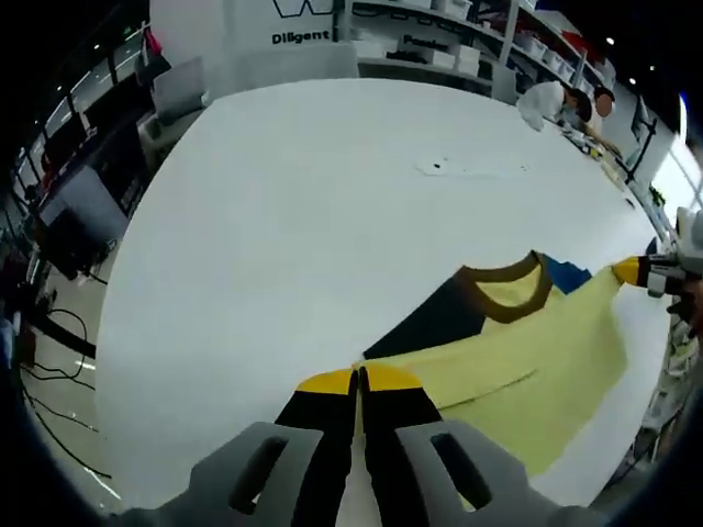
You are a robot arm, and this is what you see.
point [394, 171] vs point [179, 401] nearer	point [179, 401]
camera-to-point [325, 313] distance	0.181 m
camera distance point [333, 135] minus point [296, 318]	0.163 m
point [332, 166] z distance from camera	0.288 m
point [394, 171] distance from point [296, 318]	0.222 m
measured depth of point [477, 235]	0.237 m
